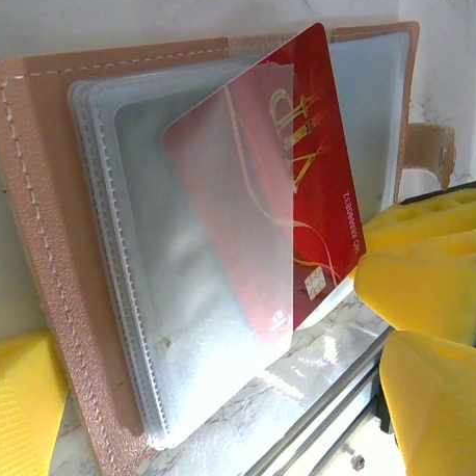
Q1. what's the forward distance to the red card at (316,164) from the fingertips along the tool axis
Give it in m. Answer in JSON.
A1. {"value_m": 0.041}

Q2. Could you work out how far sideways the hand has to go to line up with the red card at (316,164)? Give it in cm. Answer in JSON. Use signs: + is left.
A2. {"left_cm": -2.5}

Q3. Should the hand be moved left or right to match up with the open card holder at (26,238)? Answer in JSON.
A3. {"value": "left"}

